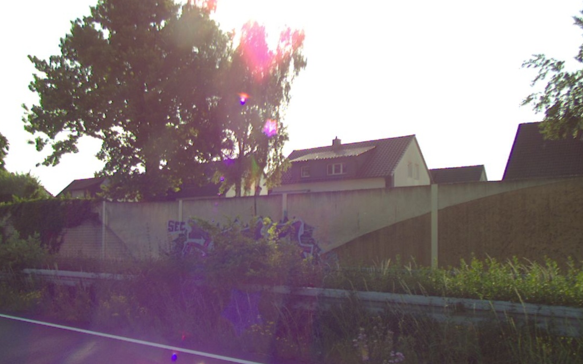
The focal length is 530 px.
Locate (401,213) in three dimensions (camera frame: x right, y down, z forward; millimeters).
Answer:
(3801, 1122, 19679)

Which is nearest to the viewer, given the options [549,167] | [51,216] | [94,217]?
[94,217]

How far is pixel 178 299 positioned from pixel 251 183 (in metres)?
23.3

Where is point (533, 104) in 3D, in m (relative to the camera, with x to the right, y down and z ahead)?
(10.20, -3.15, 25.20)

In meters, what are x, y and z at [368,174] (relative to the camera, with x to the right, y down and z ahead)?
(5.83, -0.48, 43.36)

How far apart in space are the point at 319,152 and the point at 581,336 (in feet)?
147

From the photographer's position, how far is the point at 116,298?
9120 mm

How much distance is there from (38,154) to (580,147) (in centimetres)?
3464

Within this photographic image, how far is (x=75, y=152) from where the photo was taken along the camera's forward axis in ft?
97.5

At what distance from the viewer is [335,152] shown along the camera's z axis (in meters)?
48.8

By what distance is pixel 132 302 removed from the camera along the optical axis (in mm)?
8537

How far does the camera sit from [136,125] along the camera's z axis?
30.5 metres

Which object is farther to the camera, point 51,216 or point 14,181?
point 14,181

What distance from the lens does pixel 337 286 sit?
7161 mm

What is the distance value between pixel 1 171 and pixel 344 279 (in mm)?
50468

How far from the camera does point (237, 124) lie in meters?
29.3

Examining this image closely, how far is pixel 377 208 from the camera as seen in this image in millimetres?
20179

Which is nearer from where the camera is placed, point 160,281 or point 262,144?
point 160,281

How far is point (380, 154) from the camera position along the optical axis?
45.9 metres

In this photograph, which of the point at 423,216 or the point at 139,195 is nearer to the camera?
the point at 423,216

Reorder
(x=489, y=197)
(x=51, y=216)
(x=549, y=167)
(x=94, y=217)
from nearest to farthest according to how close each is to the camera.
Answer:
(x=489, y=197)
(x=94, y=217)
(x=51, y=216)
(x=549, y=167)

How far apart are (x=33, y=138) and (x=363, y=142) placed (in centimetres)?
2846

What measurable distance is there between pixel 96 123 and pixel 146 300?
2204cm
